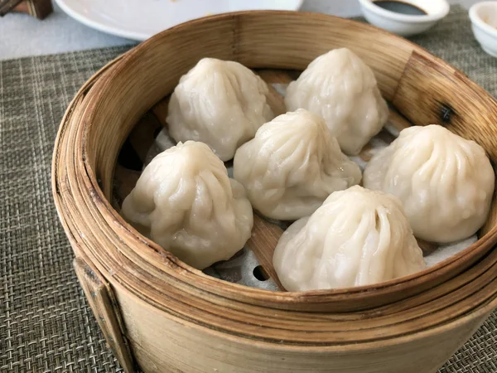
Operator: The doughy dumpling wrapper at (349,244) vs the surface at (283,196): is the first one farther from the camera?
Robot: no
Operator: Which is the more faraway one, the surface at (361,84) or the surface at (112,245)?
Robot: the surface at (361,84)
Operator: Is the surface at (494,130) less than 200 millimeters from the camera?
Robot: no
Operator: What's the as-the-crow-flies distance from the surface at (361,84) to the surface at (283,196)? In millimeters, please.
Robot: roughly 63 millimeters
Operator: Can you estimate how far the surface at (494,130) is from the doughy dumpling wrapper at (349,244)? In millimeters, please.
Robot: roughly 84 millimeters
